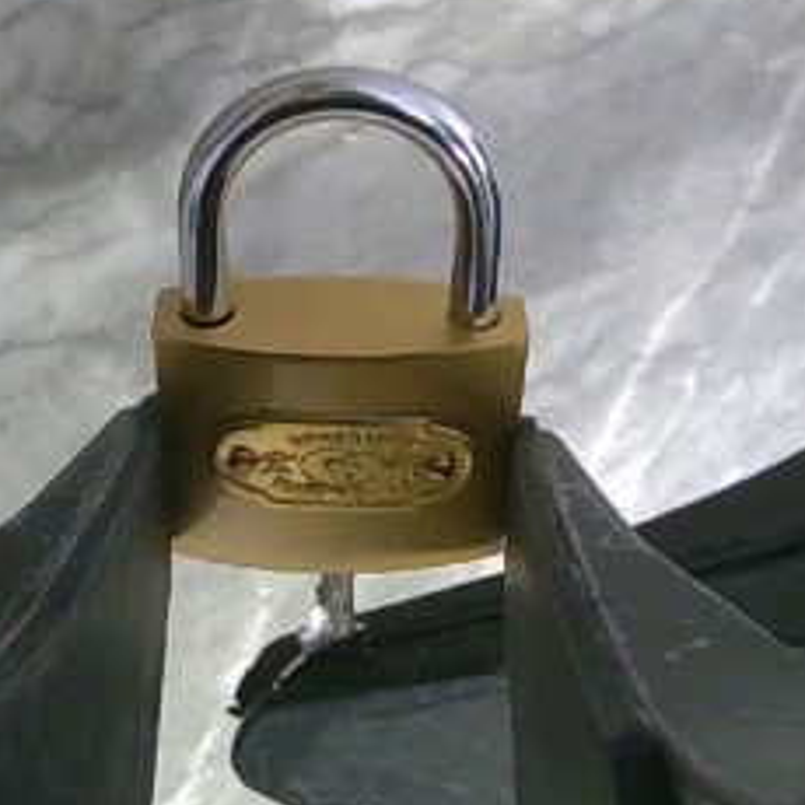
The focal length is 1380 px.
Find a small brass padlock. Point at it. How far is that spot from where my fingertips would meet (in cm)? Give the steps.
Where the fingertips would meet: at (353, 455), depth ≈ 14.9 cm
Small brass padlock: at (337, 407), depth ≈ 13.5 cm
Forward = object depth - fingertip depth = 13.5 - 14.9 = -1.4 cm
Right of the fingertips ≈ -0.1 cm
Down from the fingertips ≈ -0.6 cm
Straight-line distance = √(forward² + right² + down²) = √((-1.4)² + (-0.1)² + (-0.6)²) = 1.5 cm
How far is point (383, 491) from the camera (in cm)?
13.9
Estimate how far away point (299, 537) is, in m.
0.141
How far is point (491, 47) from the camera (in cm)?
23.0
